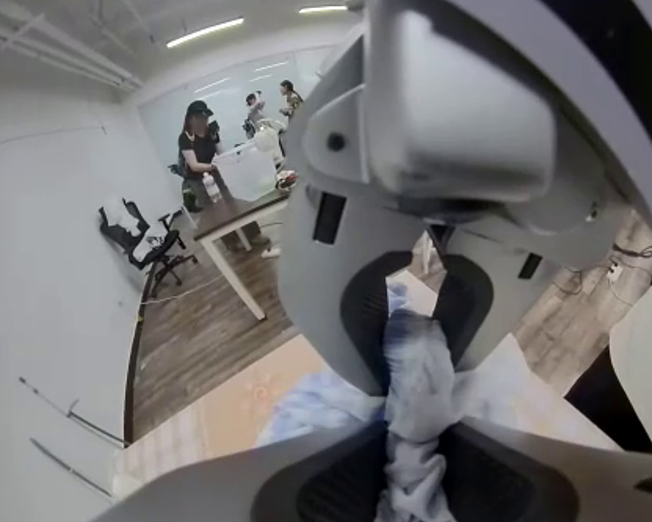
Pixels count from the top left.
So how far away from us is the surface at (613, 270) in this picture (m)? Digits only.
=> 0.9
Tell me which of the surface at (571, 366) and the surface at (253, 331) is more distant from the lens.
=> surface at (253, 331)
Where along the depth axis is the surface at (254, 333), counting from the camera (m)? Digits only.
=> 1.7
What's the depth to the surface at (434, 278) (m)? Digits only.
=> 1.5
How far off is the surface at (271, 328) from whoever took this picture (m)? Digits only.
=> 1.6
What's the distance from my viewpoint to the surface at (245, 185) (m)? Digits only.
=> 1.4
The surface at (245, 185) to the surface at (253, 331), how far (m)? Digits only.
=> 0.9
I need the actual distance from the surface at (434, 278) to the surface at (254, 333), not the on-screen one. Measure in m. Digits only.
=> 1.3
